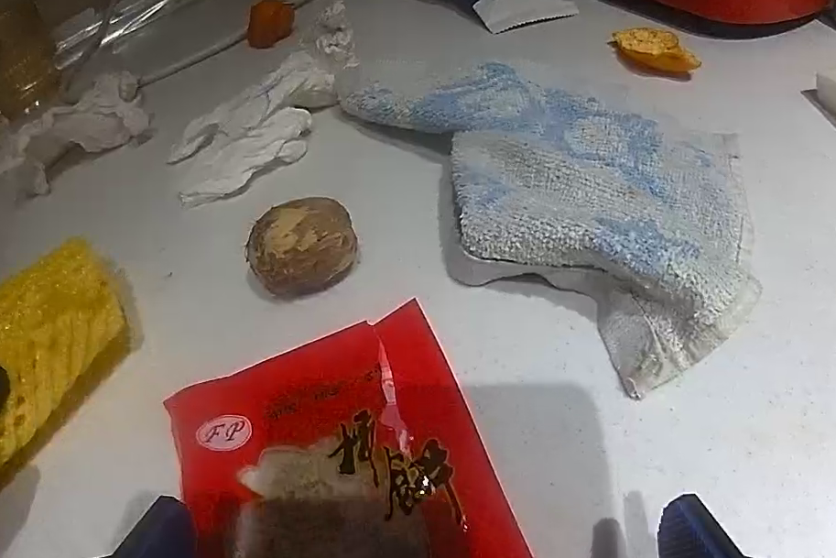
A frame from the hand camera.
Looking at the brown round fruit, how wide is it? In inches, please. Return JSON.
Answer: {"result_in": 1.4}
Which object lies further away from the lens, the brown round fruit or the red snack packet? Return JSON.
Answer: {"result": "brown round fruit"}
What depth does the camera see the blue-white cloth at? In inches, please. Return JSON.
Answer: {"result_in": 6.2}
